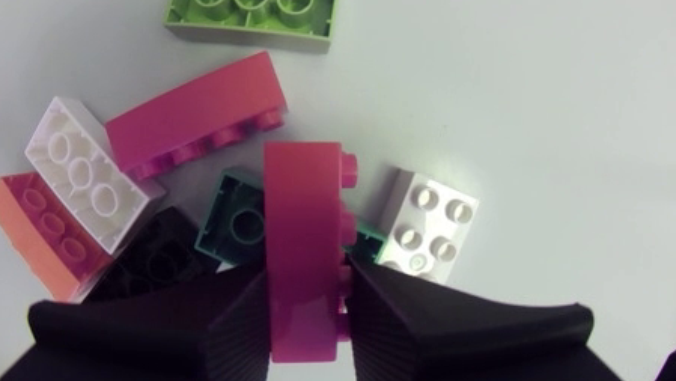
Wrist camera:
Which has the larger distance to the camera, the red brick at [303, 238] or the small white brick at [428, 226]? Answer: the small white brick
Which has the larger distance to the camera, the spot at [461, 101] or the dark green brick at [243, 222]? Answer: the spot at [461, 101]
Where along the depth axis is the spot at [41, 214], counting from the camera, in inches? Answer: ~4.2 in
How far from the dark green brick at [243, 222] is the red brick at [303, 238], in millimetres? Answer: ~28 mm
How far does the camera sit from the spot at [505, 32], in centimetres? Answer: ~13.8 cm
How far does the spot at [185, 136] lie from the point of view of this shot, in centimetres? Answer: ~10.1 cm
